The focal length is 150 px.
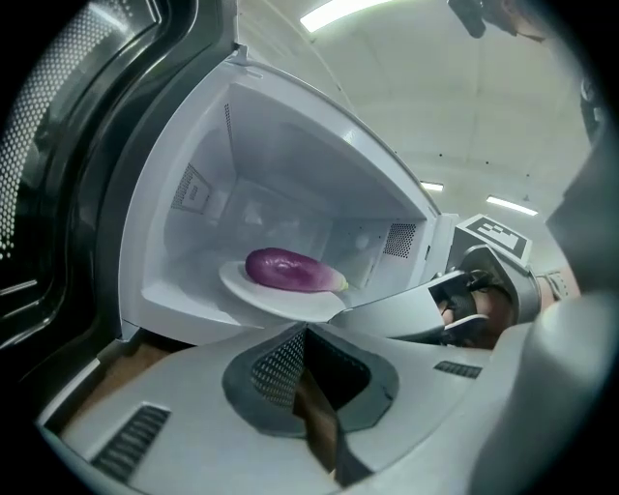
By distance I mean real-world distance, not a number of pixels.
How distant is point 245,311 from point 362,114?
11.927 ft

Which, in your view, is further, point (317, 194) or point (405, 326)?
point (317, 194)

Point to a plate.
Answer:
(281, 302)

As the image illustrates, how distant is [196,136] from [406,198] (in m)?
0.219

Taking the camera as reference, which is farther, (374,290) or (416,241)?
(374,290)

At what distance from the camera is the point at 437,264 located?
0.183 metres

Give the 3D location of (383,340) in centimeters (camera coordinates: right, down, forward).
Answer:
(4.1, 5.2, 6.7)

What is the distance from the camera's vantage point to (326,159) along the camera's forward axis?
0.150m

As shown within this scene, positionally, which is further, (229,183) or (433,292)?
(229,183)

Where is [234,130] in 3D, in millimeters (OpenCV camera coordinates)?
(-83, -129, 125)

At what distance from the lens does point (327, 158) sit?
0.483ft

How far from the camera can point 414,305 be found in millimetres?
74

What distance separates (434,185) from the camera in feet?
7.378

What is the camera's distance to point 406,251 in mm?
198

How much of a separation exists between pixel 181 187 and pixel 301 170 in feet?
0.522

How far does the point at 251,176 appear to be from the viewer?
0.279 metres

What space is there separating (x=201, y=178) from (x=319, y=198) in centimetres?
22.4

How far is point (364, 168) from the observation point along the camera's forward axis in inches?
5.48
